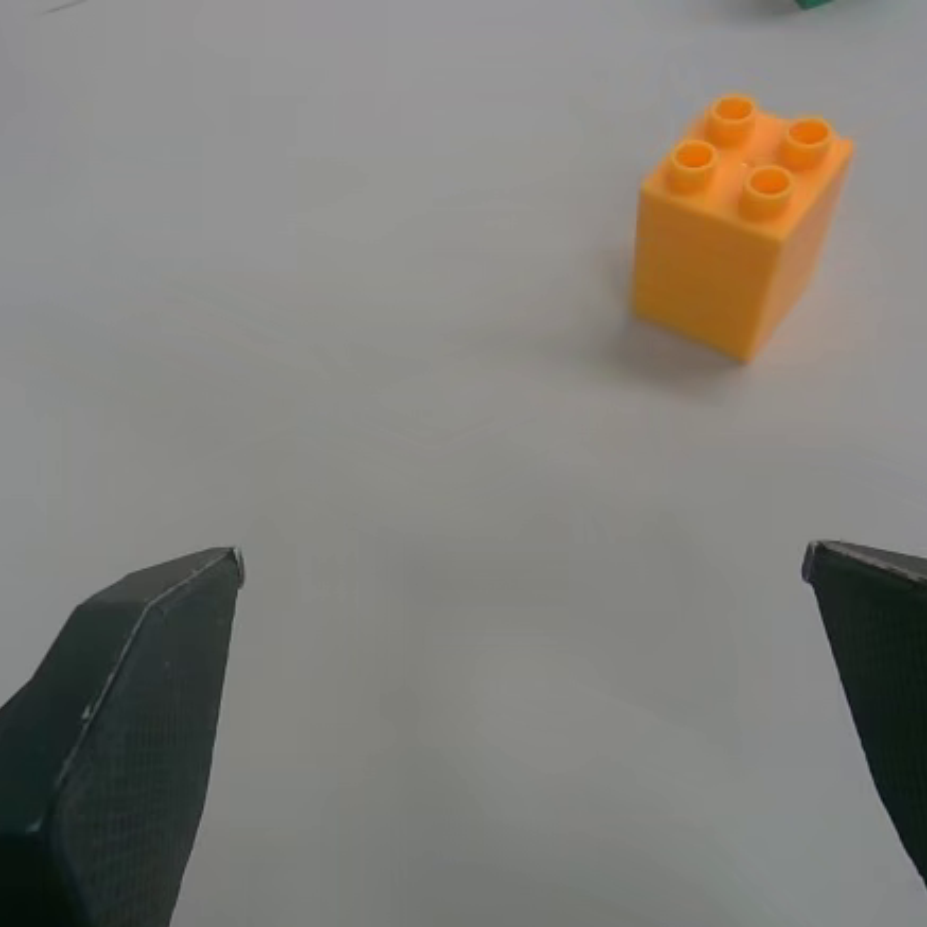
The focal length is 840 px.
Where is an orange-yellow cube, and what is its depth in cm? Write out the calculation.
Location: (743, 225)
Endpoints: (690, 339), (765, 116)
Size in pixels = sqrt((765 - 690)^2 + (339 - 116)^2) = 235 px
Actual size: about 4.7 cm
Distance = focal length * actual size / size in pixels = 840 * 4.7 / 235 = 16.8 cm
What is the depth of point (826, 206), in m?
0.171
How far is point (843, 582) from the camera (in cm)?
9.2
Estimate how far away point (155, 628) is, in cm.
7.3
